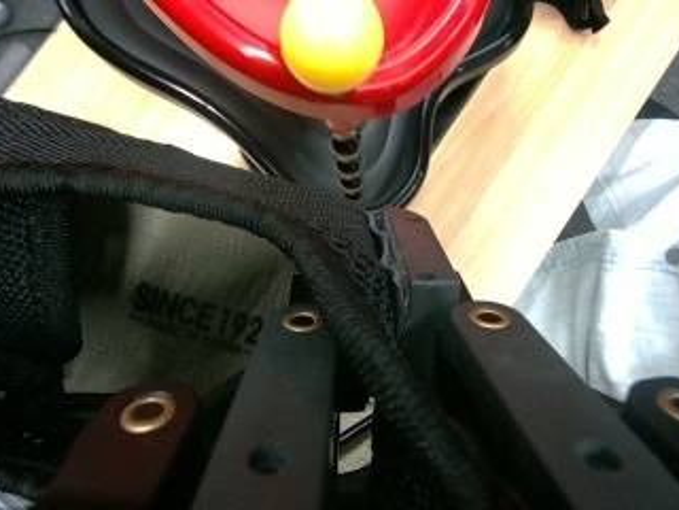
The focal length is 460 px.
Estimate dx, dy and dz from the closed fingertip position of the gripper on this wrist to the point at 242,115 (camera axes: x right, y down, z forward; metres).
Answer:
(-0.070, -0.091, 0.207)

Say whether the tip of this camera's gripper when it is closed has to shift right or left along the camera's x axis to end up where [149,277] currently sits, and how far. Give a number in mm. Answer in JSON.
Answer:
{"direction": "left", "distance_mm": 64}

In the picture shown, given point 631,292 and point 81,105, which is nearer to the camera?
point 631,292

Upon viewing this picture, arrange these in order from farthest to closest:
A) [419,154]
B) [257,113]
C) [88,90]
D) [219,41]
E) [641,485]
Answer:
[88,90]
[419,154]
[257,113]
[219,41]
[641,485]

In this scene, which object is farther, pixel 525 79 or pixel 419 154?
pixel 525 79

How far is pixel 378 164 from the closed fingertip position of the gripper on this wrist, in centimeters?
26.5

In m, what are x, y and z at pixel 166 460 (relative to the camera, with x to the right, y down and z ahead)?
(-0.020, 0.024, 0.054)

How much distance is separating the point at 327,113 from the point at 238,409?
0.128m

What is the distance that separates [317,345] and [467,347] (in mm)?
24

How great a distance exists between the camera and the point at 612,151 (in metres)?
0.469

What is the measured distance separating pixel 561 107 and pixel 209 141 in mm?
372

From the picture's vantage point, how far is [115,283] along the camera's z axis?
145 millimetres

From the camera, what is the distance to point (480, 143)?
476 millimetres

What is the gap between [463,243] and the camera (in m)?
0.463

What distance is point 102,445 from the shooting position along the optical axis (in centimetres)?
5.6

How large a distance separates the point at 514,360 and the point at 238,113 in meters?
0.285

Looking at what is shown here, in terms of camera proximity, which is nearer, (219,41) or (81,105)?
(219,41)

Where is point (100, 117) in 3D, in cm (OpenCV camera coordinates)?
(-26.6, -15.3, 50.9)

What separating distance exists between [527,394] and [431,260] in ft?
0.121

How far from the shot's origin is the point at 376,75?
0.159 metres

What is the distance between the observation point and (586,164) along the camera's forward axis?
18.30 inches

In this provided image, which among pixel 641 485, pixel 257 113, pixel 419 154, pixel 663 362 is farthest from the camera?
pixel 663 362

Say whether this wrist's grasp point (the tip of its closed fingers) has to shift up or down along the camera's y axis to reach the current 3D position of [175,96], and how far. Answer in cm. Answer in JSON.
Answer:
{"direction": "up", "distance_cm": 10.1}

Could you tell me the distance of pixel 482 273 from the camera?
18.02 inches

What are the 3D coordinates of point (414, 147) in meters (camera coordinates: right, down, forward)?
(0.060, -0.085, 0.367)

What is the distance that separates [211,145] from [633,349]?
0.467m

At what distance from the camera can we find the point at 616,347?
43.4 cm
